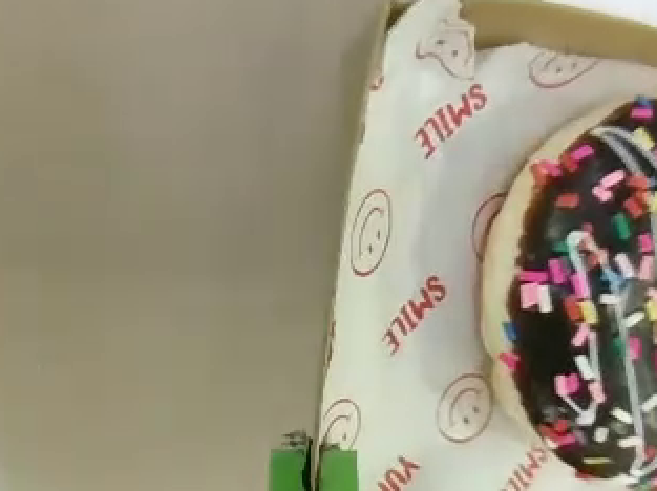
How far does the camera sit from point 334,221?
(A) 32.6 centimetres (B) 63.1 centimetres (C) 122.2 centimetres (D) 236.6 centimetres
(A)
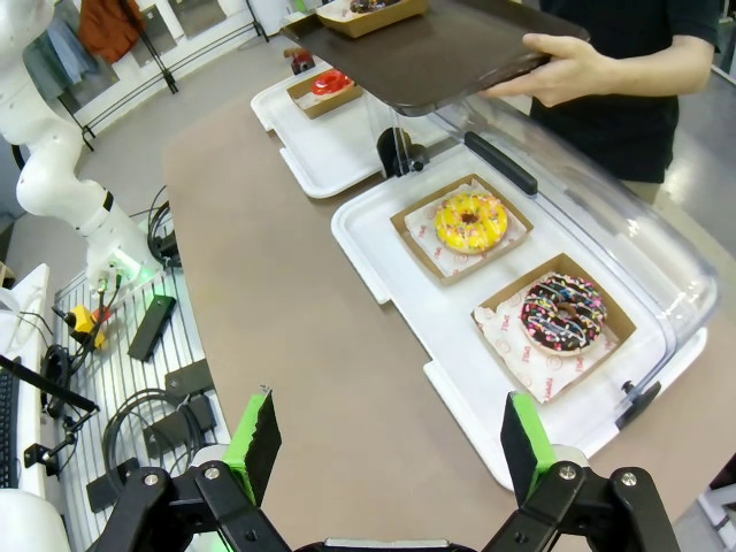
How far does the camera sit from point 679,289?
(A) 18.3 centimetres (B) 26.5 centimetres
(B)
